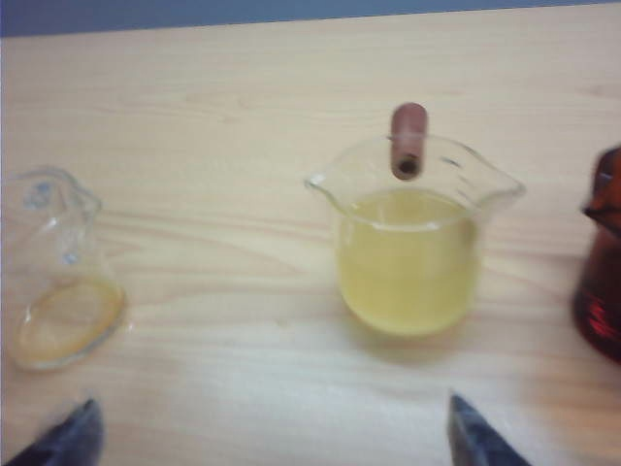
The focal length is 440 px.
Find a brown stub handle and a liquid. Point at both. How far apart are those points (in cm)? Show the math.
Brown stub handle: at (408, 116), depth ≈ 21.6 cm
Liquid: at (72, 317), depth ≈ 20.1 cm
Offset across the image ≈ 18.2 cm
Depth offset = 21.6 − 20.1 = 1.5 cm
Total distance = √(offset across the image² + depth offset²) = √(18.2² + 1.5²) = 18.3 cm
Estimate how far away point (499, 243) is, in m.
0.21
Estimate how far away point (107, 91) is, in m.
0.41
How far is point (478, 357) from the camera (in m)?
0.17
